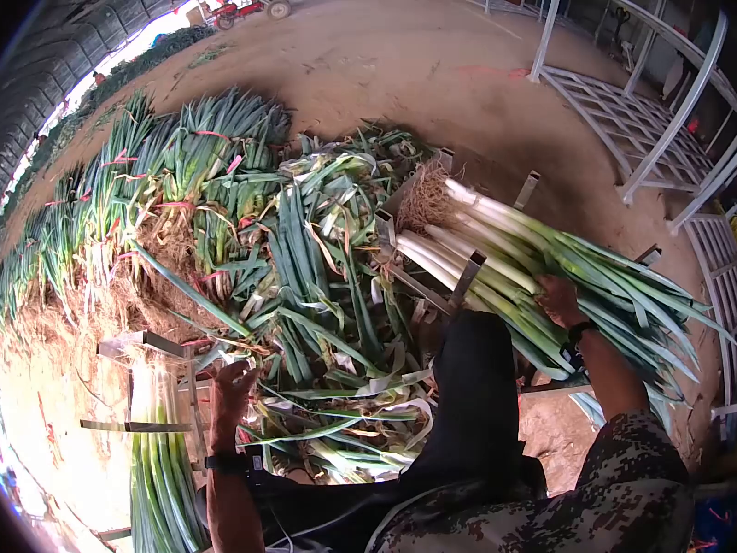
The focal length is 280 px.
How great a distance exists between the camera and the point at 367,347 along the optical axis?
0.781 metres

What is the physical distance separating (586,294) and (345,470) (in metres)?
0.792

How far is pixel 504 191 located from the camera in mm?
1066

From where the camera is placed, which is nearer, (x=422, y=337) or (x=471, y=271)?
(x=471, y=271)

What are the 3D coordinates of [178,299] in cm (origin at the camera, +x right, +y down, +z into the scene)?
(-72.5, 8.6, 89.7)

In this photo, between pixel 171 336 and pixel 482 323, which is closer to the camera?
pixel 482 323

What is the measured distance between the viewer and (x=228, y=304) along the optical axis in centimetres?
89.5

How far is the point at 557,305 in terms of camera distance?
46.9 centimetres

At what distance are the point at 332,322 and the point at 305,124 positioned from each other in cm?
109.4

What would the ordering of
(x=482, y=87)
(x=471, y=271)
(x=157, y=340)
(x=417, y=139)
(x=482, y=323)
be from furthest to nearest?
1. (x=482, y=87)
2. (x=417, y=139)
3. (x=157, y=340)
4. (x=471, y=271)
5. (x=482, y=323)

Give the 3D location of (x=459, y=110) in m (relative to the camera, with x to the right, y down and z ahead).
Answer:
(0.505, -0.944, 1.348)

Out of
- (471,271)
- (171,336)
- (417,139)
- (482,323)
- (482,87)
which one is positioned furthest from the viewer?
(482,87)

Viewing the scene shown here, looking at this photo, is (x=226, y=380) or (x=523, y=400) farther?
(x=523, y=400)

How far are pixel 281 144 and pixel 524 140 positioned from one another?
1305 mm

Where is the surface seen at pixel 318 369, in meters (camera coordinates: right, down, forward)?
(-0.155, 0.284, 0.826)

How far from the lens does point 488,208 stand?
2.231ft

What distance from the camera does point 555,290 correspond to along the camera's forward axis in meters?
0.486

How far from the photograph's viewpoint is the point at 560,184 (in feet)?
3.563

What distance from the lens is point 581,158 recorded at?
1.235 metres

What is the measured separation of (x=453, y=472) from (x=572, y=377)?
37.1 cm

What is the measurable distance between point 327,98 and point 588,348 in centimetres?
177.4

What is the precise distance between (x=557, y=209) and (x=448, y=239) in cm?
72.0

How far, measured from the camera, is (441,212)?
73.1 centimetres
